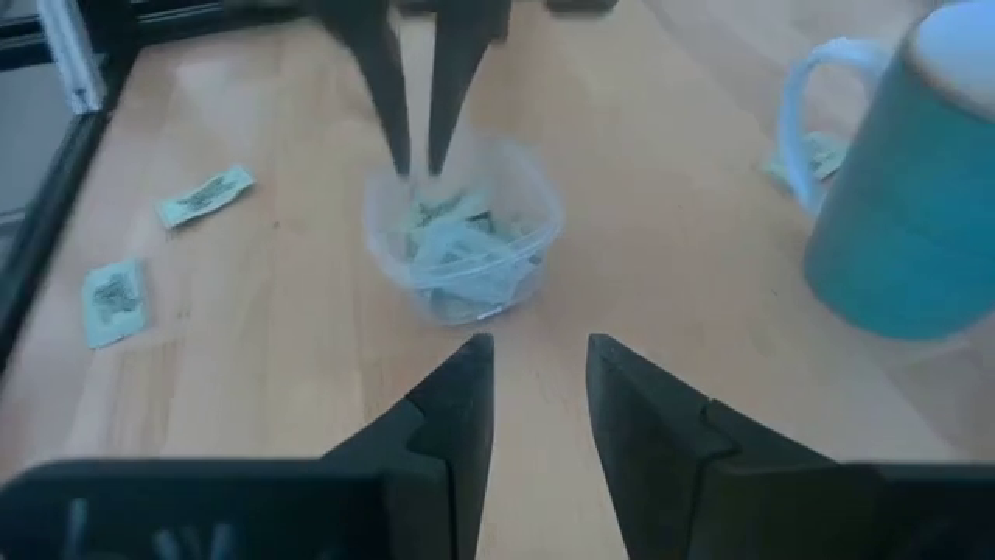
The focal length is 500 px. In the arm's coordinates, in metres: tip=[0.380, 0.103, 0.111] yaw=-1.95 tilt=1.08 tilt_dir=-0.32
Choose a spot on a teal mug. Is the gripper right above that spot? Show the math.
Teal mug: pixel (899, 251)
Spot straight below the gripper: (557, 521)
Offset right in the picture ≈ 0.146 m
Offset up in the picture ≈ 0.084 m
Picture right, in the arm's axes = (cos(yaw), sin(yaw)) = (cos(-1.95), sin(-1.95)) = (-0.370, -0.929)
Picture up, in the arm's axes = (-sin(yaw), cos(yaw)) = (0.929, -0.370)
Move = offset right × picture right + offset up × picture up = 0.146 × (-0.370, -0.929) + 0.084 × (0.929, -0.370) = (0.024, -0.167) m
New position = tip + move = (0.380, 0.103) + (0.024, -0.167) = (0.404, -0.064) m
Length of the move = √(0.024² + (-0.167)²) = 0.169 m
Lined up (within 0.02 m)? 0.169 ≥ 0.02, so no
